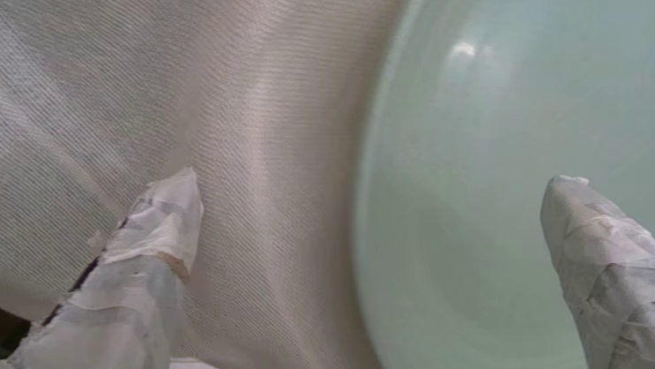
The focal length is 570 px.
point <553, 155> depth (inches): 6.6
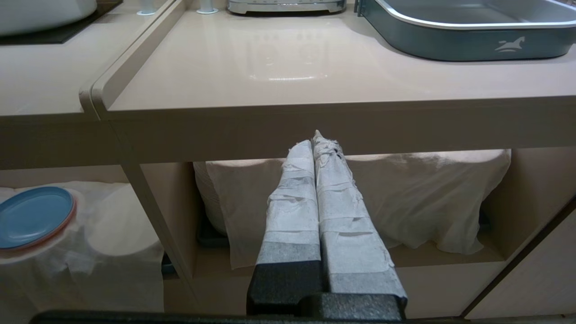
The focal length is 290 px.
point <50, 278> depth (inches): 27.1
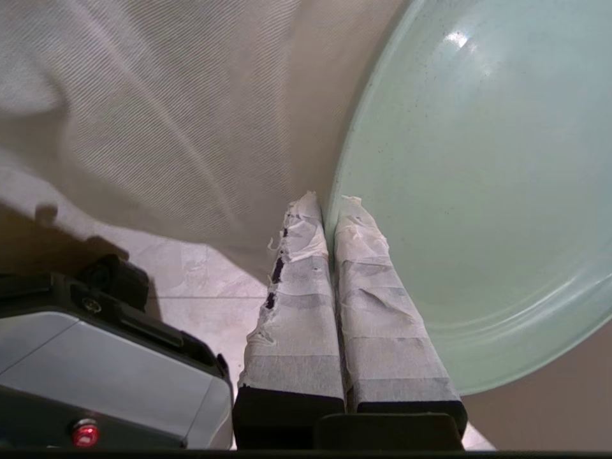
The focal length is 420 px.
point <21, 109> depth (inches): 5.1
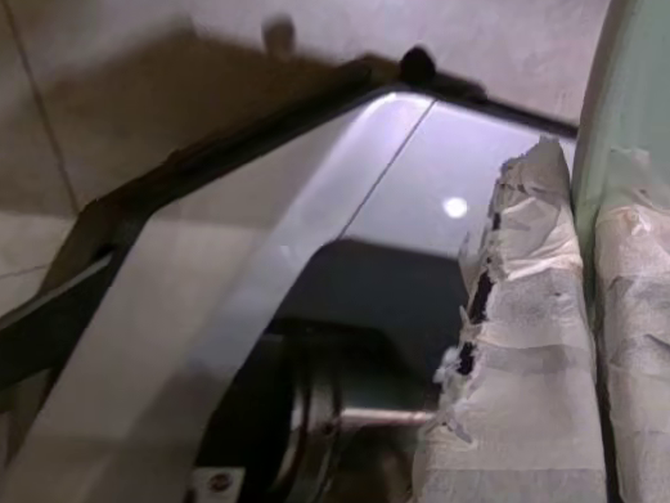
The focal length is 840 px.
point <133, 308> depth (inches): 19.0
